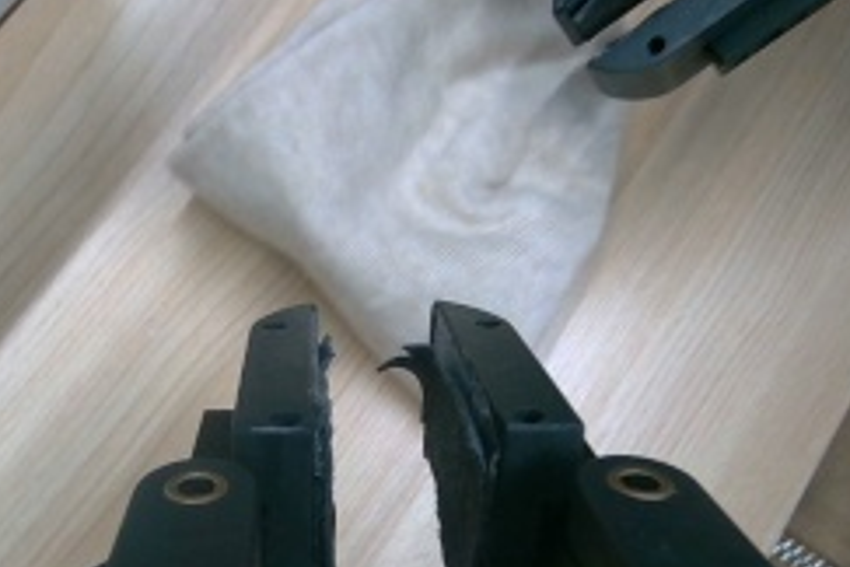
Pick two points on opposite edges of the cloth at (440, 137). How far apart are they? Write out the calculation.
Real span ≈ 7.8 cm
Edges: (307, 20), (583, 263)
Span in the image = √((583 - 307)² + (263 - 20)²) = 368 px
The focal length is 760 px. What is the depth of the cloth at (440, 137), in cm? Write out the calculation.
Distance = focal length × real span / span in the image = 760 × 7.8 / 368 = 16.1 cm
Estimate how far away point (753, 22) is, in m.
0.133
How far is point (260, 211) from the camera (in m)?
0.152
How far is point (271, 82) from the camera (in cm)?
14.3
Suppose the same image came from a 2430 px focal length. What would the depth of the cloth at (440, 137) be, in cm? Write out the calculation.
Distance = focal length × real span / span in the image = 2430 × 7.8 / 368 = 51.5 cm
